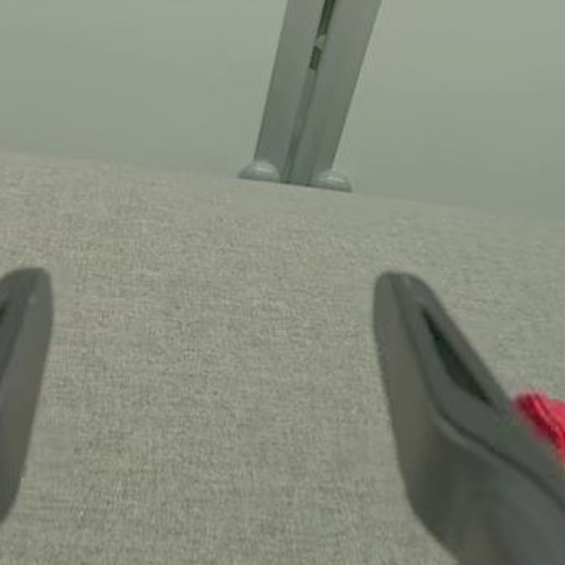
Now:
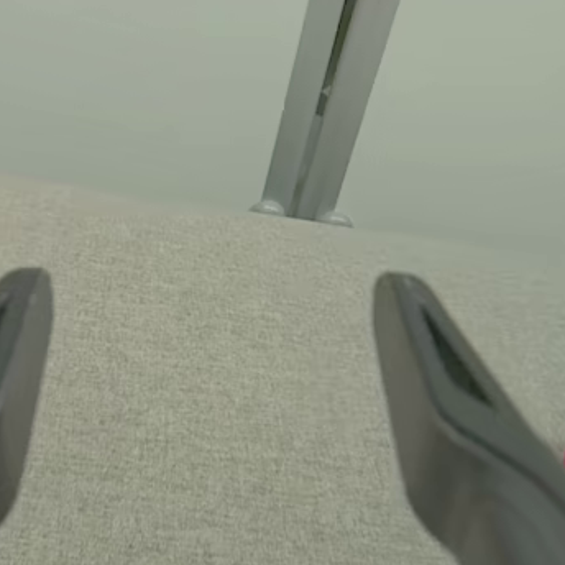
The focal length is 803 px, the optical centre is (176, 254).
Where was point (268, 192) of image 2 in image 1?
[260, 153]
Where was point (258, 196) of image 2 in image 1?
[249, 157]
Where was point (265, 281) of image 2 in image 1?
[264, 263]
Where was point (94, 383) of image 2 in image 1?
[67, 400]
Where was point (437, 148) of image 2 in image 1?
[440, 100]
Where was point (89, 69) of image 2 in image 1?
[62, 24]
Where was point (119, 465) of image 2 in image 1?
[97, 506]
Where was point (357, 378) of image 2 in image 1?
[375, 378]
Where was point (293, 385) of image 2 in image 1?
[302, 390]
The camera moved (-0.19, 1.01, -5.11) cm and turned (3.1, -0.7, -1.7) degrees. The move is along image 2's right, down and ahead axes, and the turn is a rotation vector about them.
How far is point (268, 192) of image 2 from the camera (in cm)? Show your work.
In image 1: (260, 153)
Lens distortion: small
Corrected for the turn = (260, 153) rotated by (-3.1, 0.7, 1.7) degrees = (272, 199)
Parallax in y = 199 − 192 = 7 px, too small to triangulate
Depth ≈ 80.2 cm
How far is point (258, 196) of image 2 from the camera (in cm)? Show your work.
In image 1: (249, 157)
Lens distortion: small
Corrected for the turn = (249, 157) rotated by (-3.1, 0.7, 1.7) degrees = (261, 203)
Parallax in y = 203 − 196 = 7 px, too small to triangulate
Depth ≈ 80.1 cm
